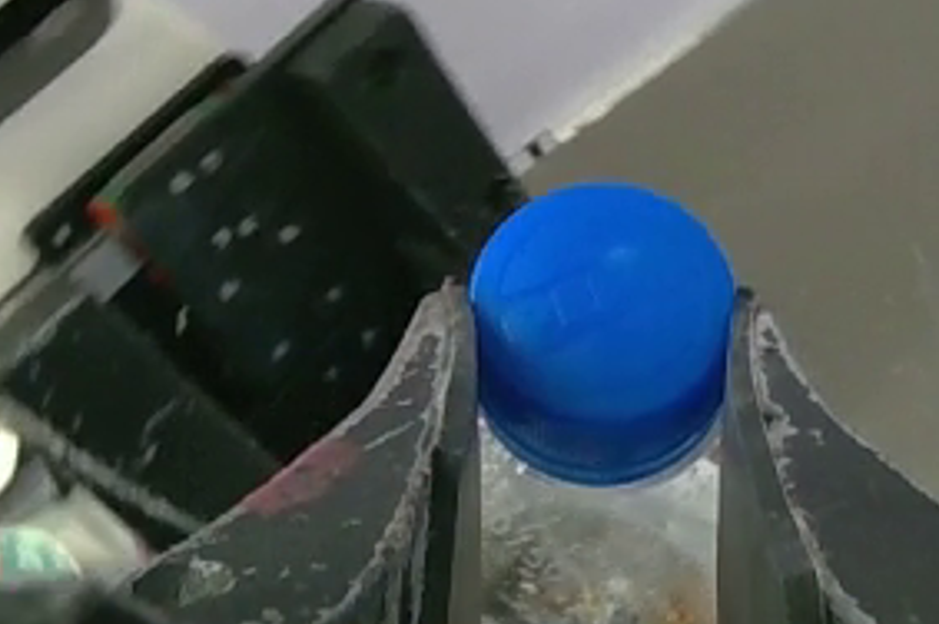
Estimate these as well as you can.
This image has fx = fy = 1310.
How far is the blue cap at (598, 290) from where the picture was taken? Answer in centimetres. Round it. 14
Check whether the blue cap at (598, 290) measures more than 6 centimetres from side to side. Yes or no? No.
